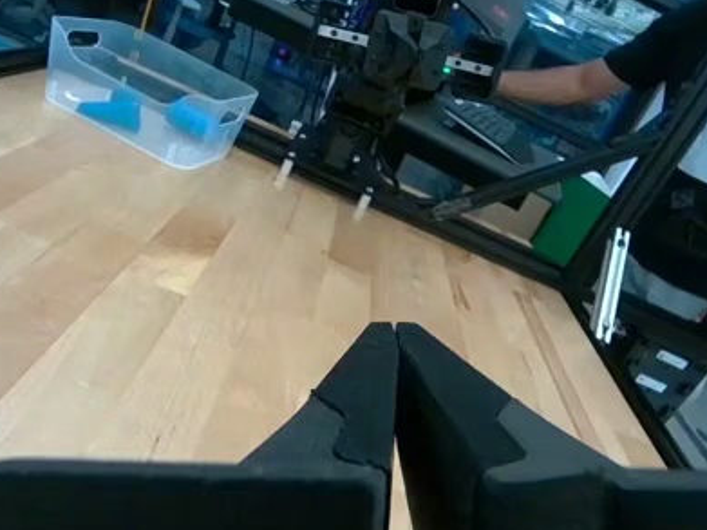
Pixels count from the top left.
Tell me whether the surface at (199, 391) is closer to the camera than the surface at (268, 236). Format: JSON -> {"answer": true}
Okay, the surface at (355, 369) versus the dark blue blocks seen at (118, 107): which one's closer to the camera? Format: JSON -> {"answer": "surface at (355, 369)"}
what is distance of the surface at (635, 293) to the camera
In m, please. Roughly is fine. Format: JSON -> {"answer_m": 0.87}
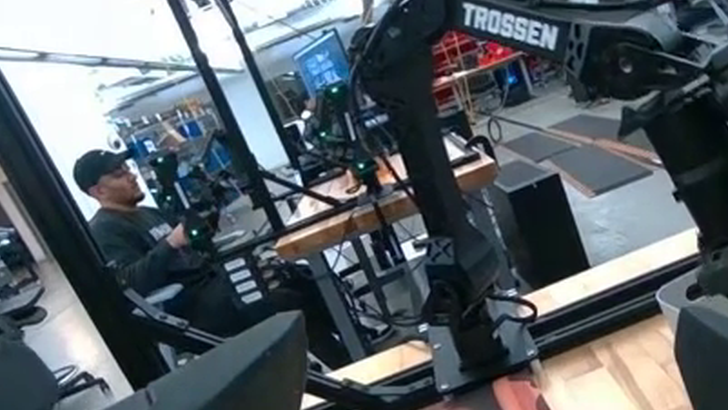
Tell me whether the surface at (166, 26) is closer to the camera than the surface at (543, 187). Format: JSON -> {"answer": false}
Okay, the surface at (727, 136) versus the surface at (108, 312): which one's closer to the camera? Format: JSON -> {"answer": "surface at (727, 136)"}
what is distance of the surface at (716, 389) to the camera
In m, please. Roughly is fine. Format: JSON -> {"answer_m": 0.09}
